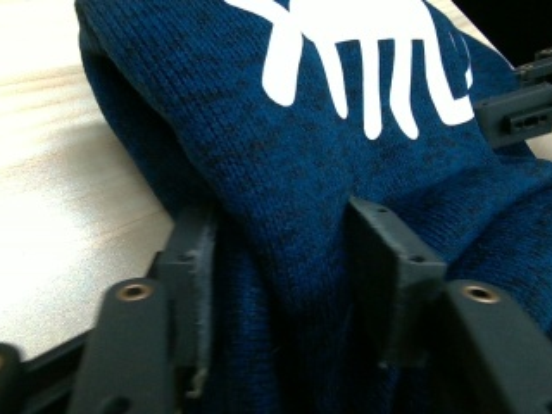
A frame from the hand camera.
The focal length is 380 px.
From where this photo was taken, how far away is the spot at (247, 125)? [cm] Roughly is fine.
8 cm.
Which is closer to where the photo was taken from, the spot at (214, 62) or the spot at (404, 142)?
The spot at (214, 62).
Of the two, the spot at (285, 175) and the spot at (118, 163), which one is farther back?
The spot at (118, 163).
Looking at this photo, what's the depth of the spot at (452, 290)? [cm] Roughly is fine.
7 cm.
Estimate the distance from the camera to the spot at (399, 271). [cm] Roughly is fine.
7 cm.
